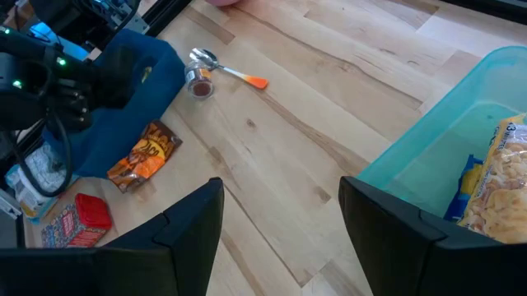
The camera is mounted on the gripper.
Give the sideways, vertical and forward/back distances from the fingertips to the orange-handled spoon @ (x=200, y=54). Answer: 4.5in to the left; 1.7in up; 15.1in forward
Give the two-axis move, ignoring depth, that centers the gripper on the yellow chicken ramen pack @ (x=495, y=216). Answer: 5.5in to the right; 1.9in down
In this wrist-cam shot, is the teal bin @ (x=416, y=169) on the left or the right side of the fingers? Answer: right
Approach-axis distance from fingertips to the yellow chicken ramen pack @ (x=495, y=216), please. Answer: approx. 2.0in
How much reach is still needed along the approach axis to get level with the teal bin @ (x=416, y=169)? Answer: approx. 5.7in
